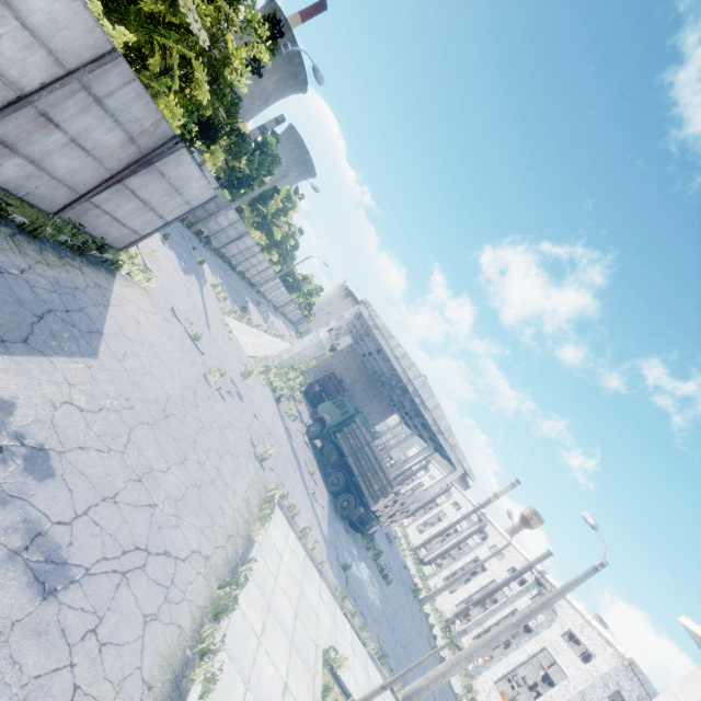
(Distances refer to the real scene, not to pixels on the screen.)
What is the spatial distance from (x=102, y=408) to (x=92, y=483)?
167cm

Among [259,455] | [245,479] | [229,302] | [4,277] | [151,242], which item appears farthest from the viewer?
[229,302]

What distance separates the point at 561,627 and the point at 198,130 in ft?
138

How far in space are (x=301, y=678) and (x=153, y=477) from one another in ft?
18.0

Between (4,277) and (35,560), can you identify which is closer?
(35,560)

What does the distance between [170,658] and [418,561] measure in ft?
154

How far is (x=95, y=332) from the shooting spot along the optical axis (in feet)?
25.5

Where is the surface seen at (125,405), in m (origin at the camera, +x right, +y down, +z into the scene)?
(-4.68, 1.15, 7.29)

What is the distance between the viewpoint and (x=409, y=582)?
29.7 meters

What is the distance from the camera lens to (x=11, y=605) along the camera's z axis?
3635 millimetres

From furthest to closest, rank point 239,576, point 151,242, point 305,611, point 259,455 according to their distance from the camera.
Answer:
point 151,242, point 259,455, point 305,611, point 239,576

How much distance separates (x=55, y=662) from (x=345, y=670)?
769 centimetres

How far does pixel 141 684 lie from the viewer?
441 cm

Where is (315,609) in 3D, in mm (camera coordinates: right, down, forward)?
(-1004, 7541, 10203)

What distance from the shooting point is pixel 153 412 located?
814cm

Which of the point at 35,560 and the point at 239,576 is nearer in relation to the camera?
the point at 35,560

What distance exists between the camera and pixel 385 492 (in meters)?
18.9

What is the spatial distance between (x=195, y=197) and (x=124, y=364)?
20.1 feet

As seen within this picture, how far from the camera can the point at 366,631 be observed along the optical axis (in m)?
13.1

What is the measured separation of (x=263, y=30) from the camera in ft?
32.9

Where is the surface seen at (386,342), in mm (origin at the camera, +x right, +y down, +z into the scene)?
(2431, -561, 23938)

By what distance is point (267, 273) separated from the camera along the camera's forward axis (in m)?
48.5

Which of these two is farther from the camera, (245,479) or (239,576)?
(245,479)
